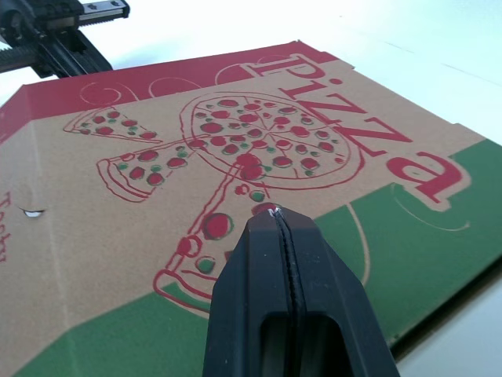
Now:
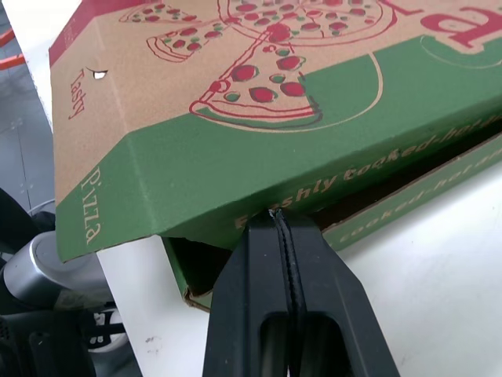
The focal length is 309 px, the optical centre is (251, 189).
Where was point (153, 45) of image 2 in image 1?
[105, 173]
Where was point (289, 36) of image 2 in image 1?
[262, 173]
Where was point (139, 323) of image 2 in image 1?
out of view
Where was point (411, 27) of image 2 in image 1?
[380, 172]
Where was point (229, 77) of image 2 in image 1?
[200, 231]
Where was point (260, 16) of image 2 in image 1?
[228, 142]
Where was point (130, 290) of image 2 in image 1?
out of view
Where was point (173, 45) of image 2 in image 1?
[130, 175]
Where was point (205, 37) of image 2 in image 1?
[168, 165]
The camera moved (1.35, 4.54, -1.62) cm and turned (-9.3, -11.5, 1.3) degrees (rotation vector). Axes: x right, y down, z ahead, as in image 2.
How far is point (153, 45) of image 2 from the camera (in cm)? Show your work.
Same point in image 1: (105, 173)
Lens distortion: small
Without the rotation = (105, 173) rotated by (9.3, 11.5, -1.3) degrees = (172, 127)
Disparity in y = 127 − 45 = 82 px
Pixels from centre = 127 − 189 = -62 px
Depth = (focal length × move down − pixels from centre × move ahead) ÷ disparity = (309 × 4.54 − (-62) × (-1.62)) ÷ 82 = (1402.86 − 100.44) ÷ 82 = 1302.42 ÷ 82 = 15.9 cm
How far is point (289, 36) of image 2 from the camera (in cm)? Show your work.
Same point in image 1: (262, 173)
Lens distortion: small
Without the rotation = (262, 173) rotated by (9.3, 11.5, -1.3) degrees = (326, 119)
Disparity in y = 119 − 36 = 83 px
Pixels from centre = 119 − 189 = -70 px
Depth = (focal length × move down − pixels from centre × move ahead) ÷ disparity = (309 × 4.54 − (-70) × (-1.62)) ÷ 83 = (1402.86 − 113.4) ÷ 83 = 1289.46 ÷ 83 = 15.5 cm
